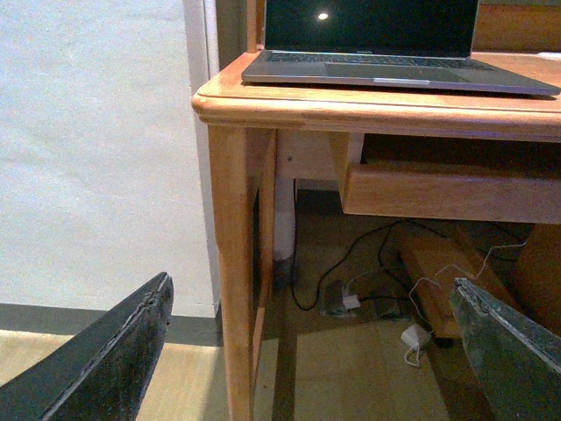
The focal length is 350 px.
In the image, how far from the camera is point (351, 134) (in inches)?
12.76

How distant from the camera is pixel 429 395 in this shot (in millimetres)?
812

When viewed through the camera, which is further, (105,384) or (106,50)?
(106,50)

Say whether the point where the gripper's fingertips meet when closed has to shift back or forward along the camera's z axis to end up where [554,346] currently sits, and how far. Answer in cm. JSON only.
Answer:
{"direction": "back", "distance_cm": 3.0}

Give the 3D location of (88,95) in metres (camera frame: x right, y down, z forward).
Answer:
(-0.325, -0.204, 0.589)

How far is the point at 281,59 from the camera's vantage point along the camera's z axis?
434mm

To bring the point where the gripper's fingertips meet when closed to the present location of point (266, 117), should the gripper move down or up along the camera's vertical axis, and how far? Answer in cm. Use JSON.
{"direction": "up", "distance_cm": 10.5}

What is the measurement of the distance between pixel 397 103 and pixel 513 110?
0.098 m

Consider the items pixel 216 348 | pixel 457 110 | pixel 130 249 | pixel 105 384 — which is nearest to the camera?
pixel 105 384

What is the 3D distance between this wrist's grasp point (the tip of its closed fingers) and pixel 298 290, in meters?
0.986

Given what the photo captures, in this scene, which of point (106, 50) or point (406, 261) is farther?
point (406, 261)

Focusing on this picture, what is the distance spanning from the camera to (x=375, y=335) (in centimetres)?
94.8

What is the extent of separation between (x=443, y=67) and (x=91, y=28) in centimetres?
51.4

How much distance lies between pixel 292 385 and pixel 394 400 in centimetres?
23.8

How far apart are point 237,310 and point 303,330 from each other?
0.542 m

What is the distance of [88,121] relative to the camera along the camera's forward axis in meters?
0.612

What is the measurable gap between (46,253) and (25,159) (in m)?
0.226

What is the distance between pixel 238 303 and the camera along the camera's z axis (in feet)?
1.477

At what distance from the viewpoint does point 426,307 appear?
37.85 inches

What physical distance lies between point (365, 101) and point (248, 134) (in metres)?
0.111

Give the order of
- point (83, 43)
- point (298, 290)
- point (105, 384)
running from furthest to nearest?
point (298, 290)
point (83, 43)
point (105, 384)

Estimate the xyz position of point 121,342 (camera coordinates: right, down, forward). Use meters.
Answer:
(-0.034, 0.027, 0.073)

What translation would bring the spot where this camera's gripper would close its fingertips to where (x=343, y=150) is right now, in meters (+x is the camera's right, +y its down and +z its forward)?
(0.055, -0.087, 0.251)

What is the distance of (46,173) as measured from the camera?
667 mm

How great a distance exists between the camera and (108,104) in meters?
0.596

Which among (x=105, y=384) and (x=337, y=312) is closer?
(x=105, y=384)

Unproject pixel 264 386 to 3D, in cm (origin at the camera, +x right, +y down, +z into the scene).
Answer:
(-3.7, 40.3, 82.1)
